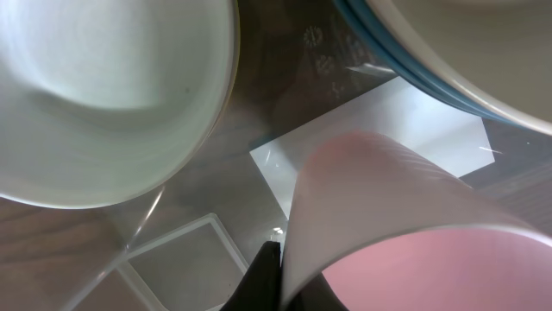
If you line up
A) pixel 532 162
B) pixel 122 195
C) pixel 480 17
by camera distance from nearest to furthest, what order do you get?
pixel 122 195 → pixel 480 17 → pixel 532 162

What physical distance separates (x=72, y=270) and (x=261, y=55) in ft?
0.64

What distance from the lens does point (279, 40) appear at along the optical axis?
0.14 meters

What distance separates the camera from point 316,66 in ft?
0.48

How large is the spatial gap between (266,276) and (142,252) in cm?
15.2

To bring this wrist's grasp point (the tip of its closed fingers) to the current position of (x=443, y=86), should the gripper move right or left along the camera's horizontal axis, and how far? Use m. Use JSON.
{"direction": "right", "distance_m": 0.042}

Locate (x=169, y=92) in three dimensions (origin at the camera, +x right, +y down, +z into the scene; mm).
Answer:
(-52, -31, 134)

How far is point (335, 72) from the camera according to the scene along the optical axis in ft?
0.48

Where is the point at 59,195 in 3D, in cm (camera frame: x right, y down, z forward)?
(-7.9, 1.4, 10.0)

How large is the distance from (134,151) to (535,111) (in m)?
0.14

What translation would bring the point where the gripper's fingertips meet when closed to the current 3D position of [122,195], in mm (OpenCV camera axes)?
(-54, -20, 4)

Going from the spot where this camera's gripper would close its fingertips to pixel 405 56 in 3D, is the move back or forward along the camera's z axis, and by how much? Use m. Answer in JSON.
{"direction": "back", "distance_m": 0.029}

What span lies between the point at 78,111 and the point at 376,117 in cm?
15.0

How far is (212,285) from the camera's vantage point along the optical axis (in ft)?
0.64

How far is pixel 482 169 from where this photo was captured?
164mm

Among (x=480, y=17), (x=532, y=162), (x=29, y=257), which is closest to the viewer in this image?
(x=480, y=17)

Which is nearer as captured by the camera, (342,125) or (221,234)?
(342,125)

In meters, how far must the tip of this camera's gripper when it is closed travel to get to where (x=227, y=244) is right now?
0.10

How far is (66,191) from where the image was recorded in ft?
0.34

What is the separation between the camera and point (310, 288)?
0.06m

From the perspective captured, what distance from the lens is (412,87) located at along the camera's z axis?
149 millimetres

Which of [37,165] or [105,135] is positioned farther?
[105,135]

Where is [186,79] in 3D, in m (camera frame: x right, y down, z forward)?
(-0.043, -0.036, 0.132)

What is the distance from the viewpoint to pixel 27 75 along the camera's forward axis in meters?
0.12

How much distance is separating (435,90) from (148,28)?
0.12 metres

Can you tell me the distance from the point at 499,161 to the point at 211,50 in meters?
0.17
